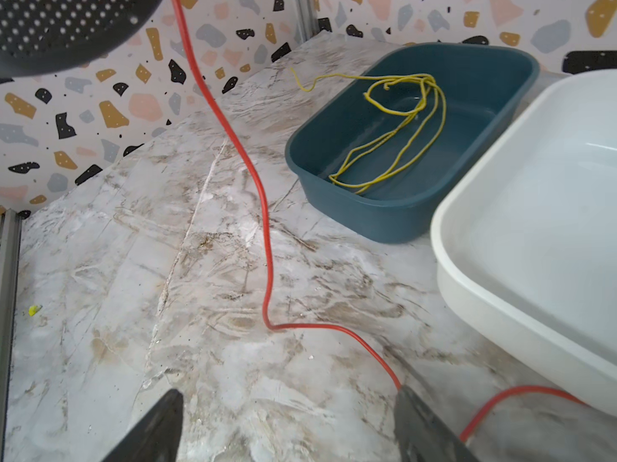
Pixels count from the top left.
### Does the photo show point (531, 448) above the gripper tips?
no

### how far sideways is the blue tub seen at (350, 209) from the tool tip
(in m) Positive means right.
+0.057

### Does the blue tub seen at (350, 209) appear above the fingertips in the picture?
yes

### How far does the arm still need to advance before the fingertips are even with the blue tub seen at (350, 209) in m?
0.171

